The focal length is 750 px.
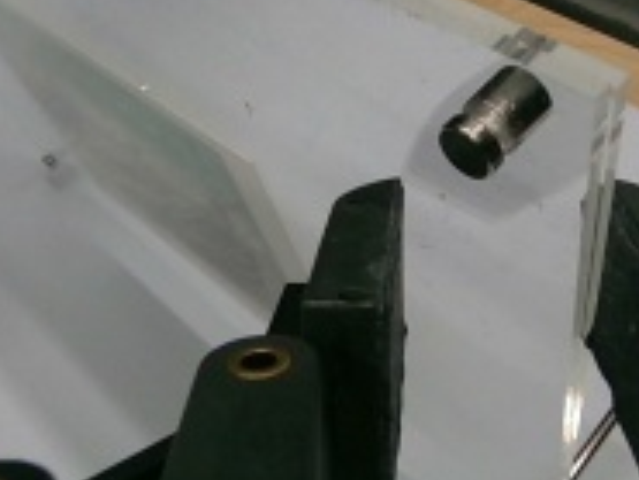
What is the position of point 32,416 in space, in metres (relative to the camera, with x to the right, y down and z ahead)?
(-0.115, 0.071, 0.332)

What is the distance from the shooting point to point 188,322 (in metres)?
0.35

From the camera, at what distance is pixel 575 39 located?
1.556 feet

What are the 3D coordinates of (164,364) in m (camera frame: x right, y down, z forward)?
(-0.065, 0.053, 0.339)

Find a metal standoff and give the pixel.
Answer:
(495, 122)

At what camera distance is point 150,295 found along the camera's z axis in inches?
14.37

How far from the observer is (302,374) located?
0.225 ft

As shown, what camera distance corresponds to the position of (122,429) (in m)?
0.32

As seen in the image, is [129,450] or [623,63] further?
[623,63]

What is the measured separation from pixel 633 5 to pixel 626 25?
6.3 centimetres

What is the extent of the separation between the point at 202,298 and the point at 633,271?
0.29 meters

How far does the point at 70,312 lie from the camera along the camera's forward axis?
0.36 meters

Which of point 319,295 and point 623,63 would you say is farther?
point 623,63

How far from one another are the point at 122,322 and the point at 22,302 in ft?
0.17

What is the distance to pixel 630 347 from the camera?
0.09 metres

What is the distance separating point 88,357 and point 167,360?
0.04m

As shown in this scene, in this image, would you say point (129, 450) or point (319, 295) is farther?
point (129, 450)

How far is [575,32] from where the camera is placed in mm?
481
